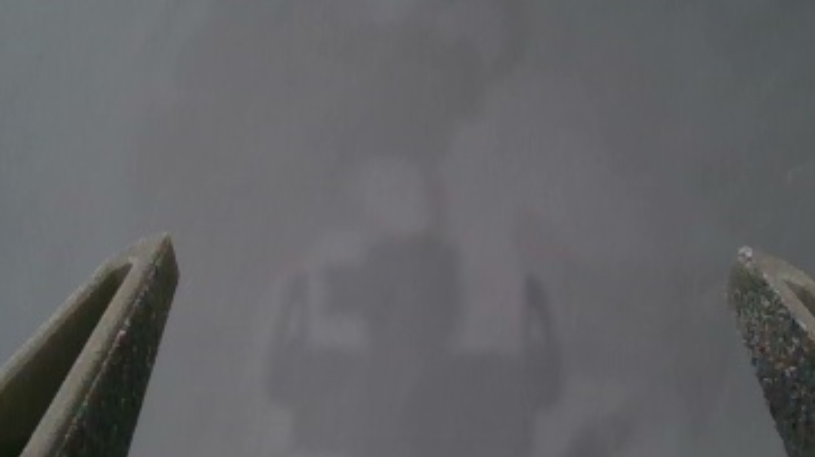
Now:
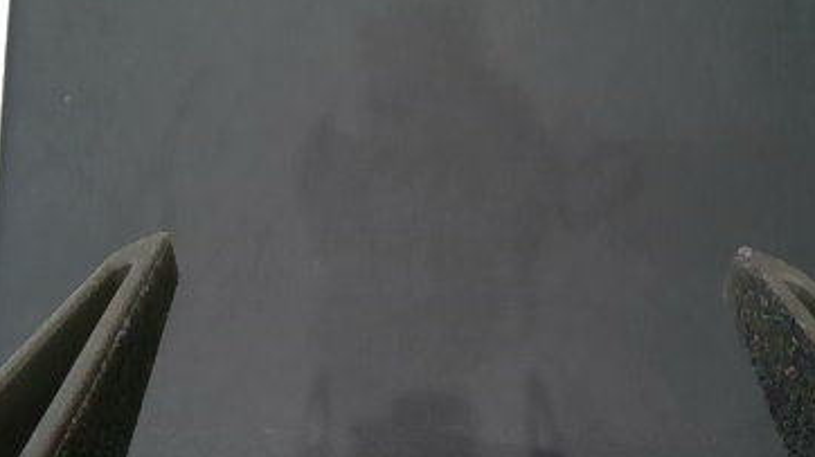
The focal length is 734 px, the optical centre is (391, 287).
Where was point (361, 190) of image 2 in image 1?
[202, 422]
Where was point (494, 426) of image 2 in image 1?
out of view
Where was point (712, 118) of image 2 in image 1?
[550, 249]
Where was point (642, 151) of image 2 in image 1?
[486, 305]
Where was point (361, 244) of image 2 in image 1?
out of view
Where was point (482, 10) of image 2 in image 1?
[274, 190]
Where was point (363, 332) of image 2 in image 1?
out of view
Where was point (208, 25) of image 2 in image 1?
out of view
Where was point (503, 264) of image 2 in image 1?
out of view
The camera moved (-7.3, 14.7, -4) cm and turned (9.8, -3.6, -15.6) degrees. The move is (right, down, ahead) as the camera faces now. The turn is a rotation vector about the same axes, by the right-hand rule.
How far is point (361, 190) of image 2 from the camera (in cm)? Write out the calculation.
In image 1: (202, 422)
Lens distortion: small
With the camera's turn undone = (202, 422) rotated by (-9.8, 3.6, 15.6) degrees = (196, 500)
Disparity in y = 500 - 190 = 310 px
Pixels from centre = 500 - 287 = 213 px
Depth = (focal length * move down - pixels from centre * move ahead) / disparity = (734 * 14.7 - 213 * (-4)) / 310 = (10789.8 - (-852)) / 310 = 11641.8 / 310 = 37.6 cm
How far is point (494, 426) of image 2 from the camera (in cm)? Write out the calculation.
In image 1: out of view, so can't triangulate
Estimated depth ≈ 36.0 cm
